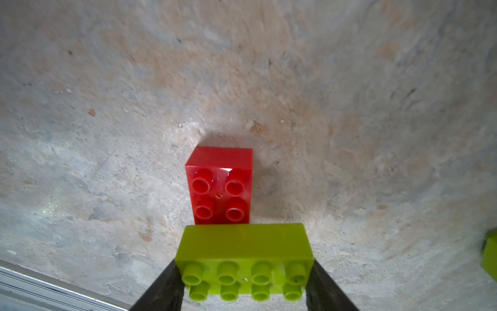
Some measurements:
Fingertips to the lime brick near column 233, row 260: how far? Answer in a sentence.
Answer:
The gap between the jaw tips and the lime brick near column 233, row 260 is about 21 mm.
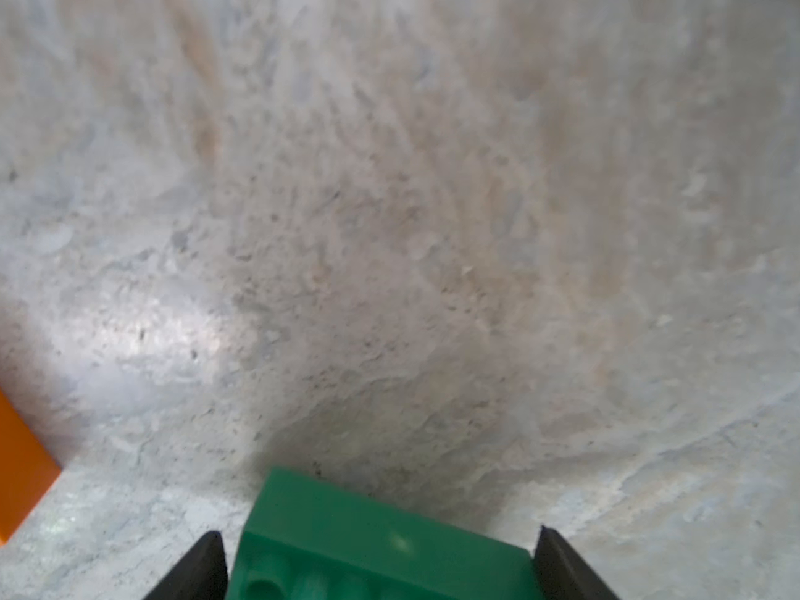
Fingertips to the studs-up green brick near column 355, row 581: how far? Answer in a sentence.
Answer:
The gap between the jaw tips and the studs-up green brick near column 355, row 581 is about 17 mm.
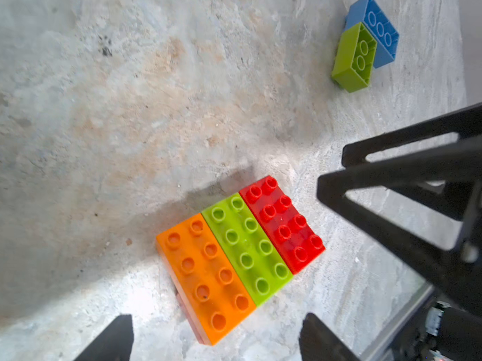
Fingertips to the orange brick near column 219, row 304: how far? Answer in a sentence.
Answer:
The gap between the jaw tips and the orange brick near column 219, row 304 is about 34 mm.
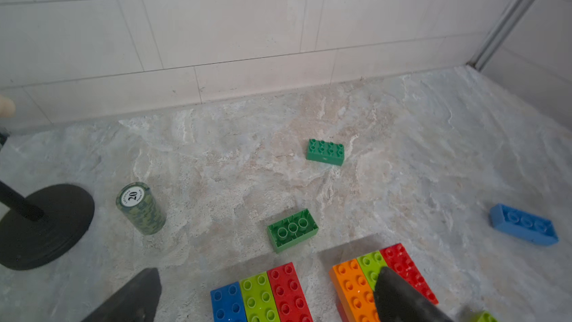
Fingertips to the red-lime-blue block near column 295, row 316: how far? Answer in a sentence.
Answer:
The gap between the jaw tips and the red-lime-blue block near column 295, row 316 is about 173 mm.
